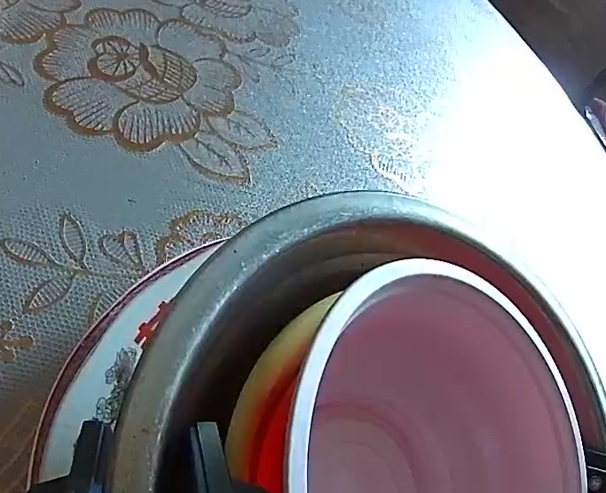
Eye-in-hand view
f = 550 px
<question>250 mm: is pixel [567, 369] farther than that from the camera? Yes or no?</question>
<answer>no</answer>
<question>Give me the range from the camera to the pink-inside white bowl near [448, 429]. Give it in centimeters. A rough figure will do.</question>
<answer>16 cm</answer>
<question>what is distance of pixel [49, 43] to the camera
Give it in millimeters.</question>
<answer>249 mm</answer>
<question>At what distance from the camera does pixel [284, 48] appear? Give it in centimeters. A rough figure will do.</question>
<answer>33 cm</answer>
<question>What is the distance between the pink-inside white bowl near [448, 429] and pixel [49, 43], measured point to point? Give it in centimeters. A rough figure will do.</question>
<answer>26 cm</answer>
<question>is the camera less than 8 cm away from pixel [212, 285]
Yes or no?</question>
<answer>no</answer>
